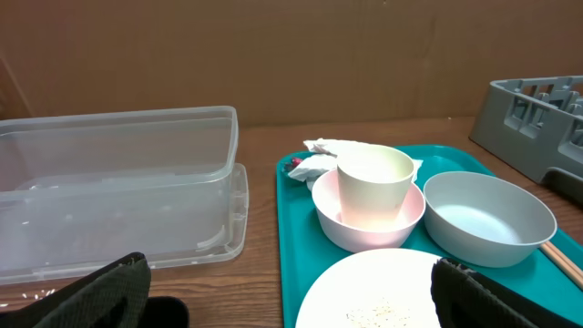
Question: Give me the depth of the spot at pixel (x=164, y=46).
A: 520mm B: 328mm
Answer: A

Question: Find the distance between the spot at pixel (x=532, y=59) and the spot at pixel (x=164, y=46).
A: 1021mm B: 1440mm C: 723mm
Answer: C

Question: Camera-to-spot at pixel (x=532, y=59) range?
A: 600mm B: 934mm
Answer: A

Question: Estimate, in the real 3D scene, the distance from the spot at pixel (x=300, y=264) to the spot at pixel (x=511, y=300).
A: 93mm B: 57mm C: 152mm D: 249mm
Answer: D

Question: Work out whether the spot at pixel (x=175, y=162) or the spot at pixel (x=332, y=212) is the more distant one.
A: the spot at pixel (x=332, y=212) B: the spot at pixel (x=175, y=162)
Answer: B

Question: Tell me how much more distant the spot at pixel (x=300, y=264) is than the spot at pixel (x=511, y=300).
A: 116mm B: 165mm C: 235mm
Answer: C

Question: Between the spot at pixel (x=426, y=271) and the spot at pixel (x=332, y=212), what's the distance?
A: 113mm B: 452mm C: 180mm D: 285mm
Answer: A

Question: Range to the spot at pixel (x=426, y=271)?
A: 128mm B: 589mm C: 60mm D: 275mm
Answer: D

